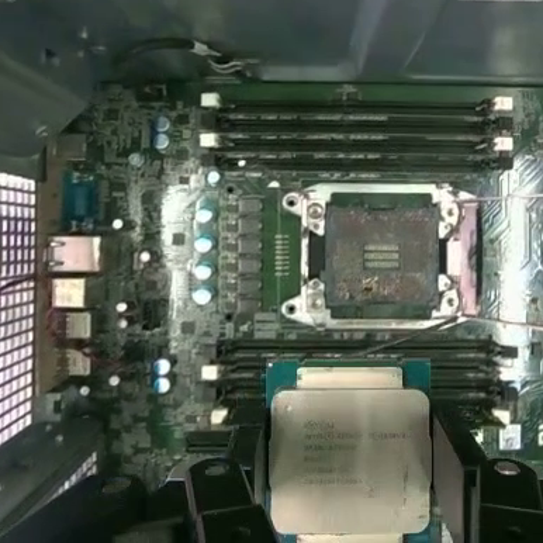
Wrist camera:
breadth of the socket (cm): 9.0
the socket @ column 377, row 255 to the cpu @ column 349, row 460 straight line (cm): 15.1
